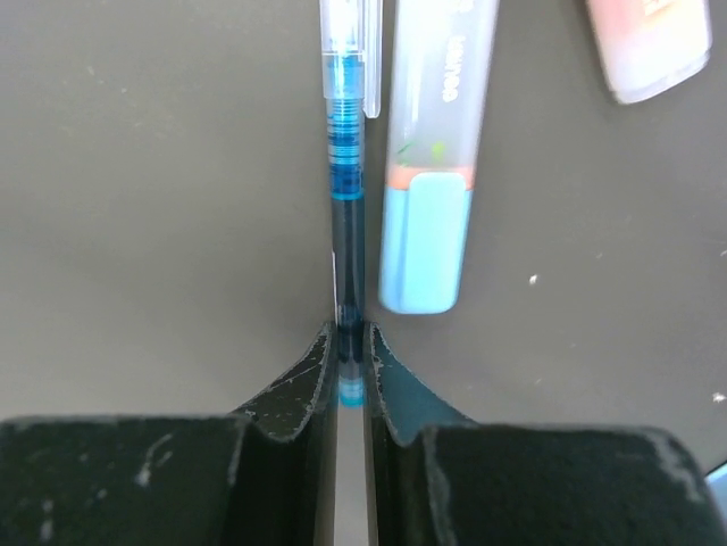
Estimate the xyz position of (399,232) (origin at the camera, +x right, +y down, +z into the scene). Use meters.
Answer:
(0.010, -0.012, 0.123)

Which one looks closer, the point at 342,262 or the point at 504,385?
the point at 342,262

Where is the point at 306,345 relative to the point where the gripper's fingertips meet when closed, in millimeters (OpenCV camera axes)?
(-16, 3, 4)

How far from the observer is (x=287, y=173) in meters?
0.13

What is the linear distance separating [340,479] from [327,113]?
0.09m

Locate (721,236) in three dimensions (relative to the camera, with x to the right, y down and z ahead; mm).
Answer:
(120, -14, 147)

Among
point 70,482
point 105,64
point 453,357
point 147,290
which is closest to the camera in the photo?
point 70,482

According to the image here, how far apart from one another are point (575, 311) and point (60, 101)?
0.554ft

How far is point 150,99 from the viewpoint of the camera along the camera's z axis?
0.12 m

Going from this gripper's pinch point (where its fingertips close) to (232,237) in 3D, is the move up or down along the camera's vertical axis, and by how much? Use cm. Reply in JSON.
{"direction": "up", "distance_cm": 3.2}

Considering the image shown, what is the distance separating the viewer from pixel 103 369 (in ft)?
0.50

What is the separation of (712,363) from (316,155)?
0.563 feet

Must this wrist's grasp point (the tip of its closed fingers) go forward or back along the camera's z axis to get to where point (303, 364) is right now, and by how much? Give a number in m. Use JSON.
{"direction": "back", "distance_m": 0.043}

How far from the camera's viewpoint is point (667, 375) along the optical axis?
174 millimetres

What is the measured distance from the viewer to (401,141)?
0.368 ft

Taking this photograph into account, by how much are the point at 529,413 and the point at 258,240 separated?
125mm

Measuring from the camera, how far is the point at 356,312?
139mm

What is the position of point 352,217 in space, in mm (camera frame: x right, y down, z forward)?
(-3, -17, 126)

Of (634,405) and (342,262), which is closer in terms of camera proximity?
(342,262)

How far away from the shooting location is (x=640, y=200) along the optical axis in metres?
0.14

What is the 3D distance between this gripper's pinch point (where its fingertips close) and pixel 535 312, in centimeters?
6.4

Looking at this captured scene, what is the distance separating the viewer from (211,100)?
11.7 centimetres

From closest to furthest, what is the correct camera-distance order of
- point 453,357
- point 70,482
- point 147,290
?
point 70,482
point 147,290
point 453,357

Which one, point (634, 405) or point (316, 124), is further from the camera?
point (634, 405)

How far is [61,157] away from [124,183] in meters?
0.02

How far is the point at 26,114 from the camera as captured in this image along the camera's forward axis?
0.375 ft
